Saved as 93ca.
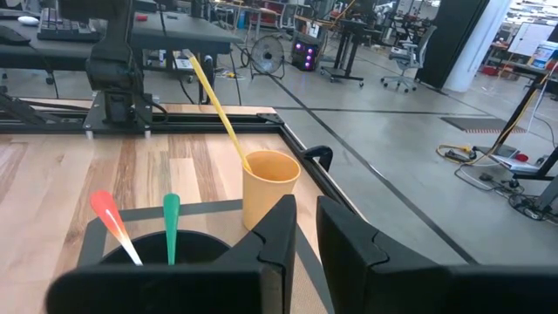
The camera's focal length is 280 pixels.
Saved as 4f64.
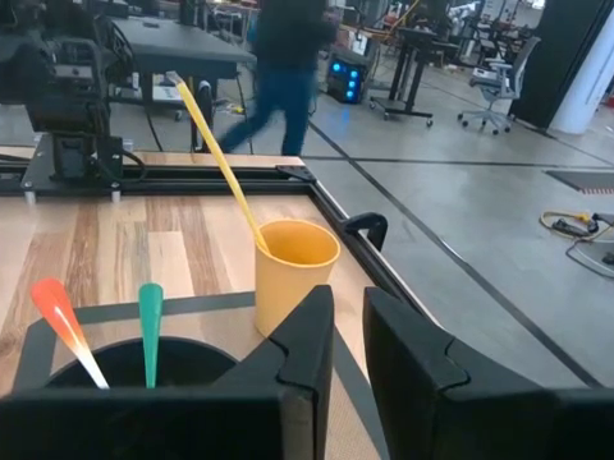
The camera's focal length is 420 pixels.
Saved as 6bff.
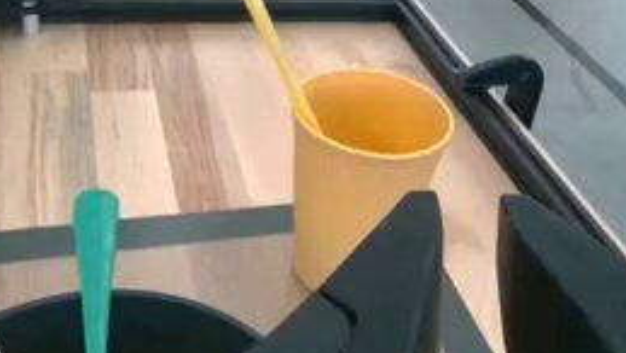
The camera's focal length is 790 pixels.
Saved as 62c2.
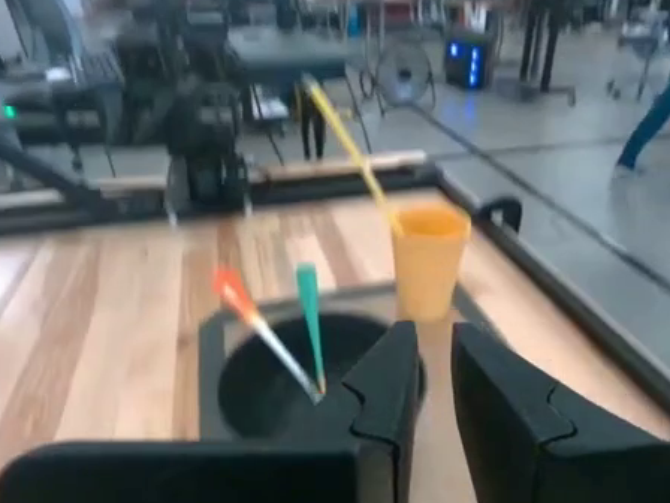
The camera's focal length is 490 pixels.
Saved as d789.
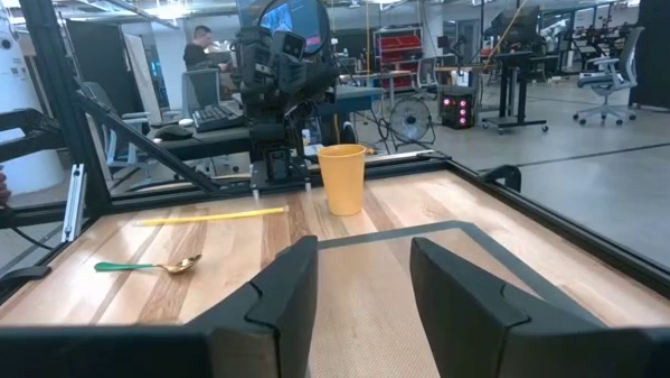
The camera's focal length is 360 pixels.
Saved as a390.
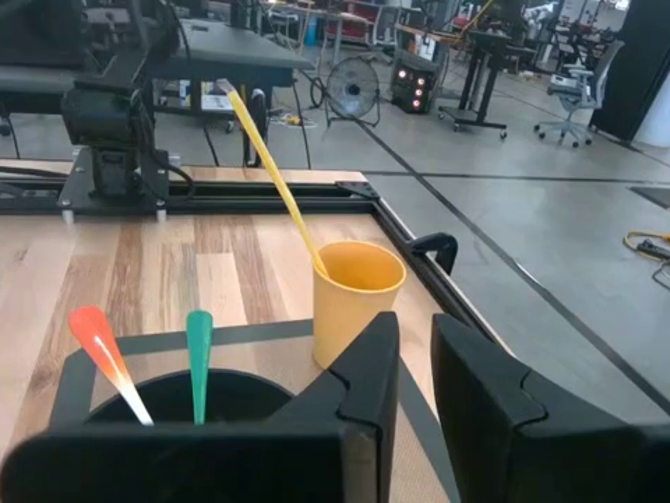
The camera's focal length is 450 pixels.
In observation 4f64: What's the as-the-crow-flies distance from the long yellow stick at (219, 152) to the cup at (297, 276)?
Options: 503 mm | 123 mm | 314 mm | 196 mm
123 mm
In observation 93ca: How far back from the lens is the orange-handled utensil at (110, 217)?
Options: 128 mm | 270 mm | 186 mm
270 mm
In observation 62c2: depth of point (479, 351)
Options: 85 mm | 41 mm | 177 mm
85 mm
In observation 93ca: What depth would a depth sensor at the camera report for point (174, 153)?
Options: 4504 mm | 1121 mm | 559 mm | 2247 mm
559 mm
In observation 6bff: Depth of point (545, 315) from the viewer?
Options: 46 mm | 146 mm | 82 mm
82 mm
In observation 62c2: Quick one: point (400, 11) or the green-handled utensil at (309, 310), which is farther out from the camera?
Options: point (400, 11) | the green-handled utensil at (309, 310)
point (400, 11)
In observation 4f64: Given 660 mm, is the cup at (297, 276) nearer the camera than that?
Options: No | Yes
Yes
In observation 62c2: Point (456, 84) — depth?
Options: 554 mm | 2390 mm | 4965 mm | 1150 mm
4965 mm
